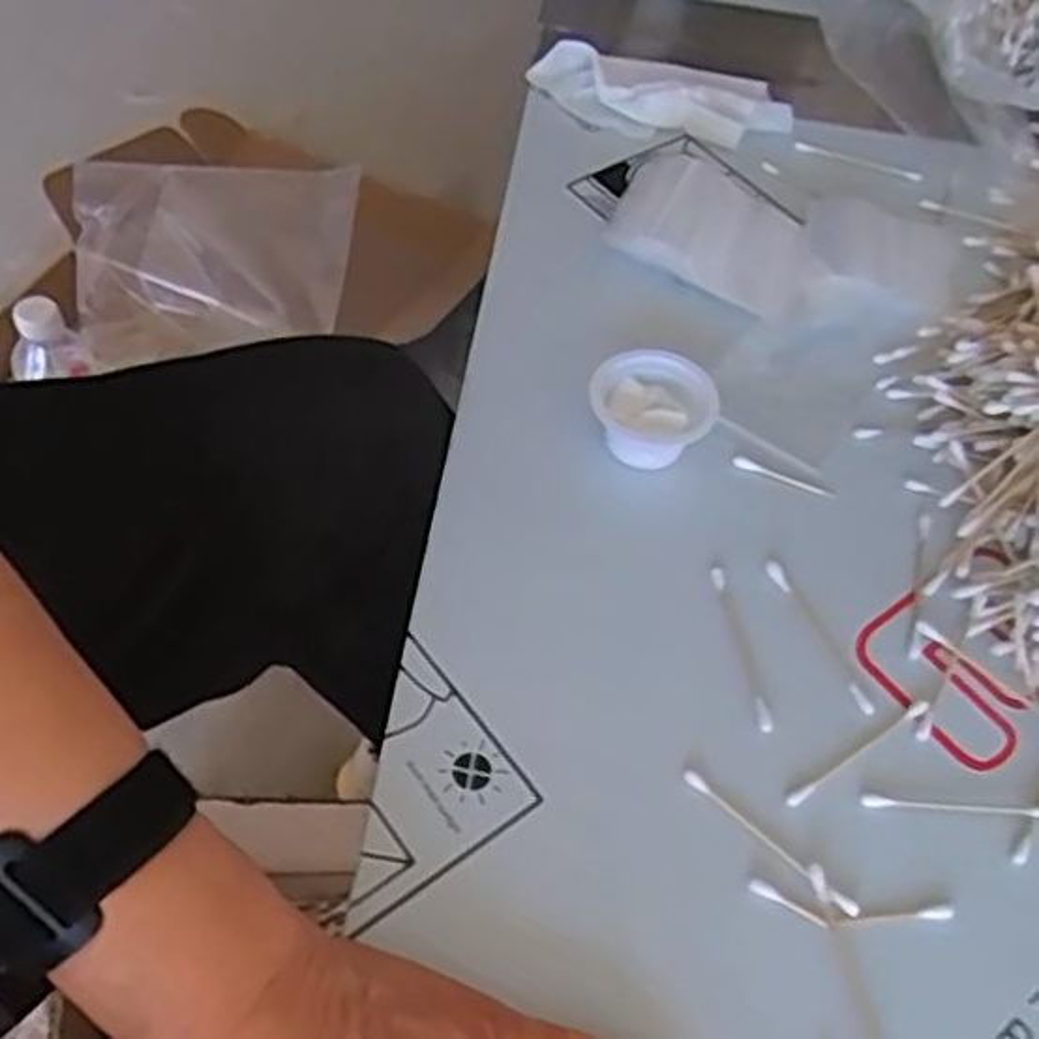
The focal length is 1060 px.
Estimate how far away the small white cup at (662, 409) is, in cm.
46.8
